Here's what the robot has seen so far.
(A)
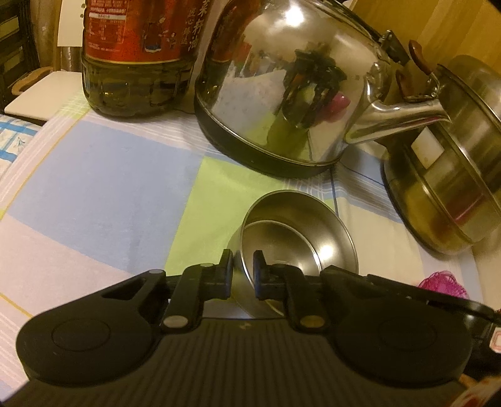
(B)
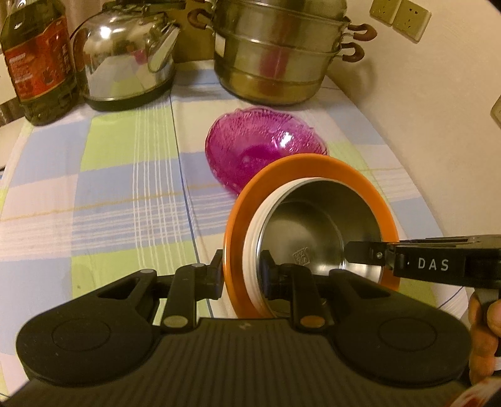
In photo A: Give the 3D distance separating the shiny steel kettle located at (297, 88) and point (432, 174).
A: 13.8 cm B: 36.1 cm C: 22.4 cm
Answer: C
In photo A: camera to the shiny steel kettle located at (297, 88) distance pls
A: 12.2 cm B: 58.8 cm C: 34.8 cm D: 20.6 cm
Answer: D
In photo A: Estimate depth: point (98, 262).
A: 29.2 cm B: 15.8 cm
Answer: B
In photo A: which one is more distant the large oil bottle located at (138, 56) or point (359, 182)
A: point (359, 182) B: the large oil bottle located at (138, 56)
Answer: A
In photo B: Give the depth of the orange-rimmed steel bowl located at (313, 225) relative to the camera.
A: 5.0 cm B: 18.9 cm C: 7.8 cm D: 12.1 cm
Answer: B
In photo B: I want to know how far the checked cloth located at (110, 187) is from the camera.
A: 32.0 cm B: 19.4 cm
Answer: A
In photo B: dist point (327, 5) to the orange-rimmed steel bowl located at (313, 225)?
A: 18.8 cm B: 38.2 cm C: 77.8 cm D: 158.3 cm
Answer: B
